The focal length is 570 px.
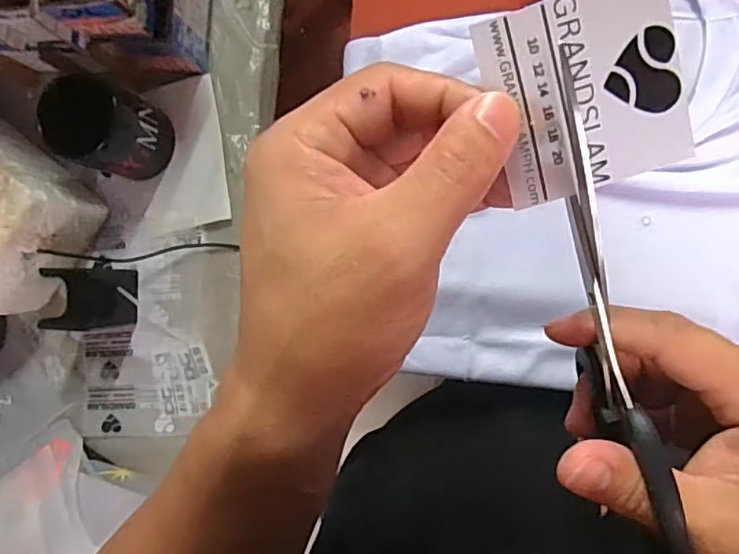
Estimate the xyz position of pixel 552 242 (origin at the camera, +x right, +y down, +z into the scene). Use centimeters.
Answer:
(13.0, -2.4, 40.5)

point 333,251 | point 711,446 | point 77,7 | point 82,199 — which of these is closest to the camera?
point 333,251

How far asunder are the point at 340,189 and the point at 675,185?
0.31 m

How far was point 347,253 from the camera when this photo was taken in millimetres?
158

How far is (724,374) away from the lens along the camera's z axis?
196mm

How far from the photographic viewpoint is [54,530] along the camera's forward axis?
45.4cm

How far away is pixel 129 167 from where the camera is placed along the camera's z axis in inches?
22.16

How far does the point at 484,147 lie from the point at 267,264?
2.81 inches

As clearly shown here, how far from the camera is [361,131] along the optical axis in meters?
0.18

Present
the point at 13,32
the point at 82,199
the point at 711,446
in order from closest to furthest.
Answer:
the point at 711,446 < the point at 13,32 < the point at 82,199

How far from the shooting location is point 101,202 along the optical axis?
62.5cm

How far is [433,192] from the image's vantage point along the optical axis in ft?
0.52

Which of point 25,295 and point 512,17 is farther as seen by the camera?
point 25,295

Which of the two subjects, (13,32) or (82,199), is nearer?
(13,32)

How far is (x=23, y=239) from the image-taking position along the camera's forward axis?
21.23 inches

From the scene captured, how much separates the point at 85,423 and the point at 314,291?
0.57 m

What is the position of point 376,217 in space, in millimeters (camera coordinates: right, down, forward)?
(2, -17, 160)

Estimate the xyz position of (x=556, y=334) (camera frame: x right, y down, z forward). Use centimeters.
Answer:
(7.5, 2.3, 22.6)

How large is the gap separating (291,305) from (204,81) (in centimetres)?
50.3

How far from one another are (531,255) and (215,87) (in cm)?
38.1

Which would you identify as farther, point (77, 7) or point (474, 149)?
point (77, 7)

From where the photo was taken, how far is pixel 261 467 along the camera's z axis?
19.0 cm
